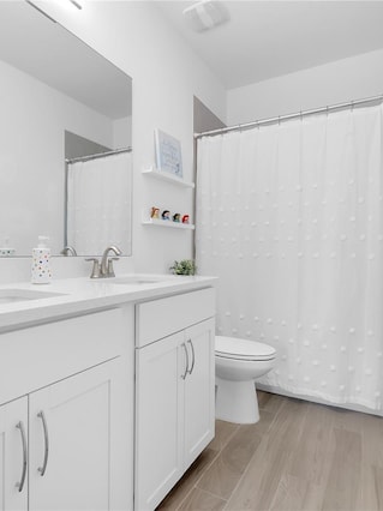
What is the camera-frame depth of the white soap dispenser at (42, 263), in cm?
142.5
